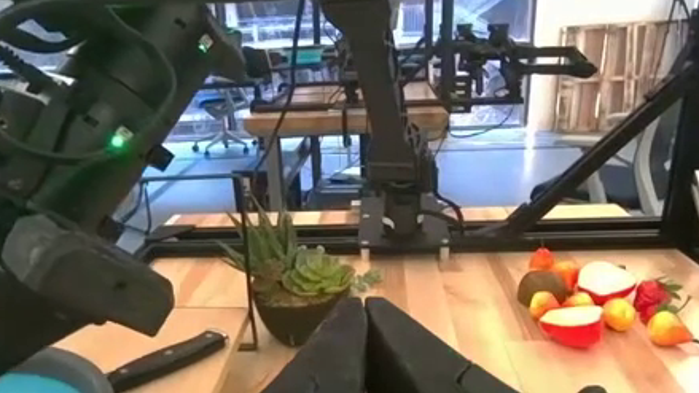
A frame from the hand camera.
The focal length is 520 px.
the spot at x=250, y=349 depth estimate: 0.508 metres.
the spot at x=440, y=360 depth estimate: 0.074 metres.
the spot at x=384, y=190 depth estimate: 0.708 metres.
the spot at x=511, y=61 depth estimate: 1.947 metres.
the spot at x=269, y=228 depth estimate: 0.522 metres.
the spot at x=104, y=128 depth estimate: 0.215 metres.
